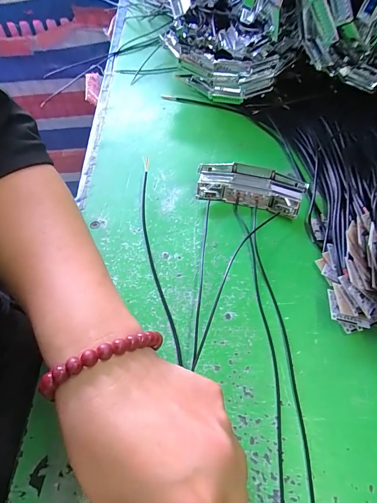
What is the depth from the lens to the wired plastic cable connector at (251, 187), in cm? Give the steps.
Opposite edges: (197, 169), (306, 192)
True size across the view ≈ 10.6 cm
Apparent size = sqrt((306 - 197)^2 + (192 - 169)^2) = 111 px
Focal length ≈ 330 px
Distance from the camera = focal length * true size / apparent size = 330 * 10.6 / 111 = 31.5 cm
